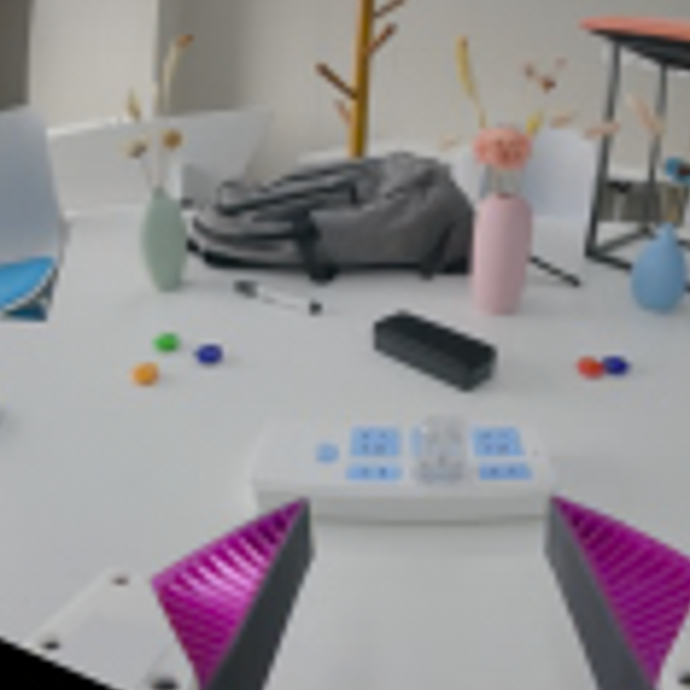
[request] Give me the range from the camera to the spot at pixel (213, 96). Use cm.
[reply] 269.3 centimeters from the camera.
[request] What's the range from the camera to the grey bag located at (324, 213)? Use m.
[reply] The camera is 0.758 meters from the grey bag located at (324, 213).
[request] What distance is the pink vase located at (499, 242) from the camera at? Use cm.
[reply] I'd say 61.4 centimeters.
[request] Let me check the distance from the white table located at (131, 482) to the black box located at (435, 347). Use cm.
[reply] About 31.6 centimeters.
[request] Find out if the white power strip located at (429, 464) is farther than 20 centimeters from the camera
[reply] yep
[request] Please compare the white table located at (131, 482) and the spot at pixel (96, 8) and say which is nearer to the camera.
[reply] That would be the white table located at (131, 482).
